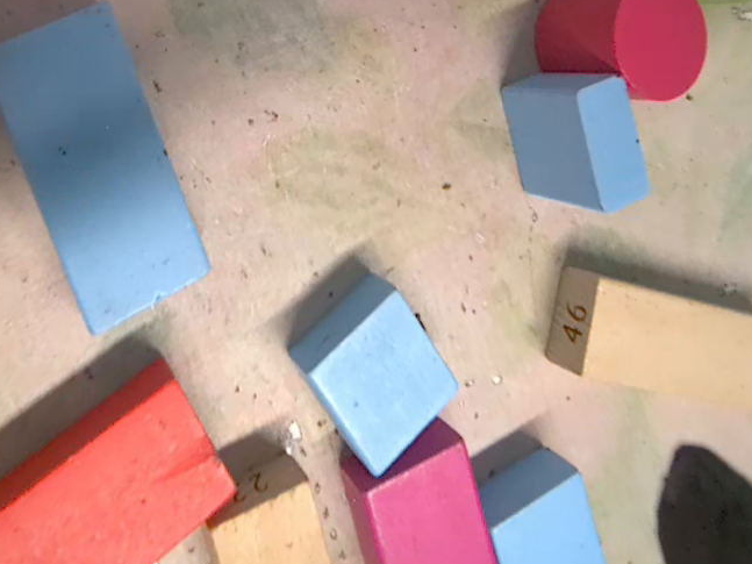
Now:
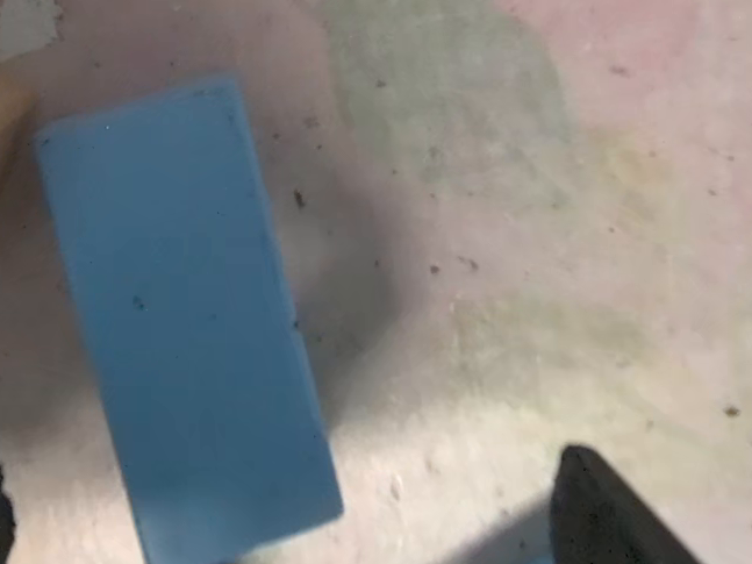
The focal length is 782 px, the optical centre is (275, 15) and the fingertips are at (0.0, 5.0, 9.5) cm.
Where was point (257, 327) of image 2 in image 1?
[143, 159]
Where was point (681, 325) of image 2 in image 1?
[408, 135]
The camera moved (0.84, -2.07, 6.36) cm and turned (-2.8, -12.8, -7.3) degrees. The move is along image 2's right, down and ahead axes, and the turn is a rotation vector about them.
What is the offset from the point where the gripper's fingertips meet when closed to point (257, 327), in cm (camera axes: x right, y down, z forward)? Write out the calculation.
In image 1: (143, 159)
Lens distortion: small
With the camera's turn undone = (143, 159) rotated by (2.8, 12.8, 7.3) degrees = (304, 111)
Parallax in y = 111 - 327 = -216 px
Pixels from centre = 111 - 15 = 96 px
Depth = (focal length * move down - pixels from centre * move ahead) / parallax = (782 * (-2.07) - 96 * 6.36) / (-216) = (-1618.74 - 610.56) / (-216) = -2229.3 / (-216) = 10.3 cm
Right of the camera: about -0.2 cm
Down from the camera: about 3.8 cm
From the fingertips = (right, down, depth) - fingertips = (-0.2, 3.8, 10.3) - (0.0, 5.0, 9.5) = (-0.2, -1.2, 0.8) cm
Would the fingertips close on that exact spot? maybe
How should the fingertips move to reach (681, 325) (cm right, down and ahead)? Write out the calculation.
In image 1: (408, 135)
Lens distortion: small
With the camera's turn undone = (408, 135) rotated by (2.8, 12.8, 7.3) degrees = (581, 131)
Parallax in y = 131 - 325 = -194 px
Pixels from centre = 131 - 15 = 116 px
Depth = (focal length * move down - pixels from centre * move ahead) / parallax = (782 * (-2.07) - 116 * 6.36) / (-194) = (-1618.74 - 737.76) / (-194) = -2356.5 / (-194) = 12.1 cm
Right of the camera: about 6.3 cm
Down from the camera: about 4.5 cm
From the fingertips = (right, down, depth) - fingertips = (6.3, 4.5, 12.1) - (0.0, 5.0, 9.5) = (6.3, -0.5, 2.6) cm
Would the fingertips close on that exact spot? no
